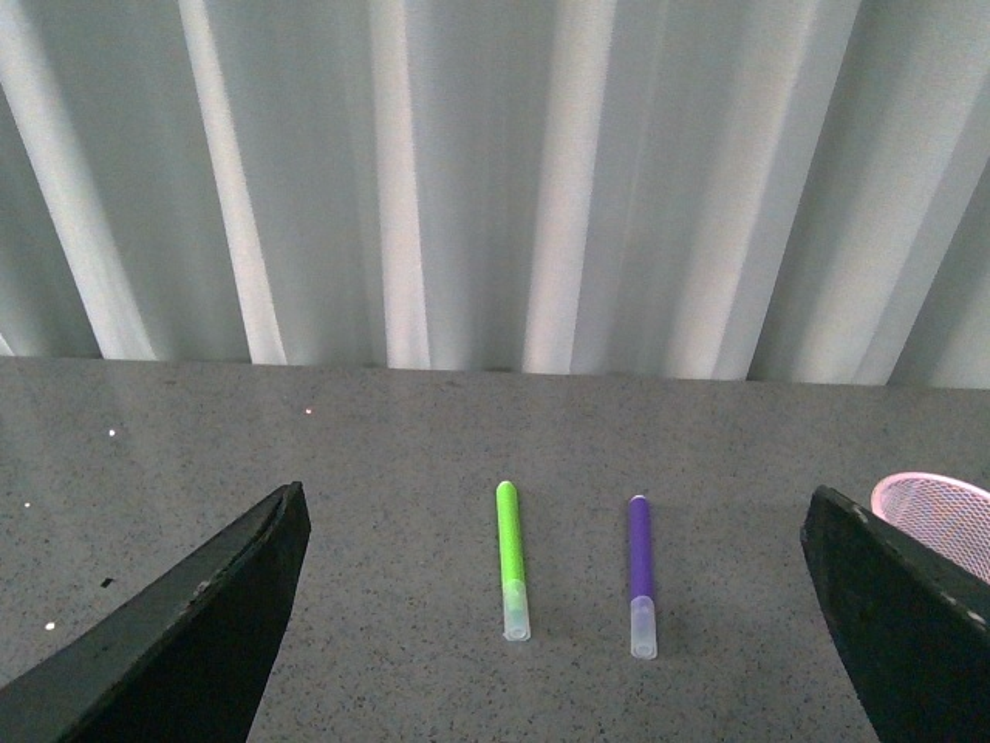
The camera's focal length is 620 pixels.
What is the lateral distance, with direction, from the gripper tips to the purple pen @ <641, 576>? Answer in a sentence.
The sideways correction needed to align the end effector with the purple pen @ <641, 576> is 3.6 inches to the right.

camera to the lime-green marker @ <511, 558> distance pls
Answer in a sentence.
The lime-green marker @ <511, 558> appears at a camera distance of 16.9 inches.

